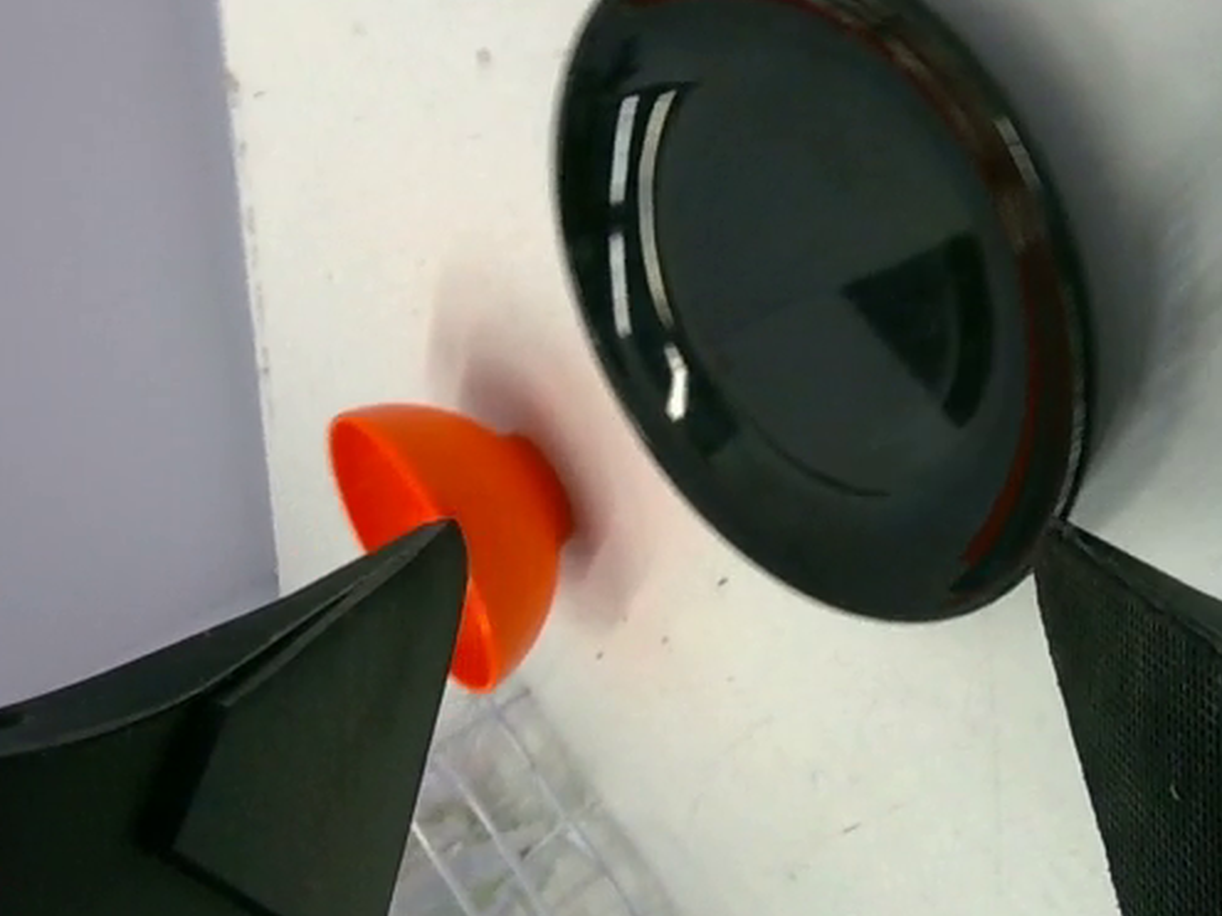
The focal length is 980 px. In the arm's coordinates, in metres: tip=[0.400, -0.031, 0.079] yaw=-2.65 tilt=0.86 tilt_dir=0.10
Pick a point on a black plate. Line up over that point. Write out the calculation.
Black plate: pixel (828, 292)
Going straight down, the gripper lands at: (981, 368)
Gap right in the image: about -0.042 m
Gap up in the image: about 0.000 m
Image right, in the arm's axes = (cos(yaw), sin(yaw)) = (cos(-2.65), sin(-2.65)) = (-0.882, -0.472)
Image up, in the arm's axes = (-sin(yaw), cos(yaw)) = (0.472, -0.882)
Move = gap right * image right + gap up * image up = -0.042 * (-0.882, -0.472) + 0.000 * (0.472, -0.882) = (0.037, 0.020) m
Goal = tip + move = (0.400, -0.031) + (0.037, 0.020) = (0.437, -0.011) m
Length of the move = sqrt(0.037^2 + 0.020^2) = 0.042 m
Lined up already (within 0.02 m)? 0.042 >= 0.02, so no
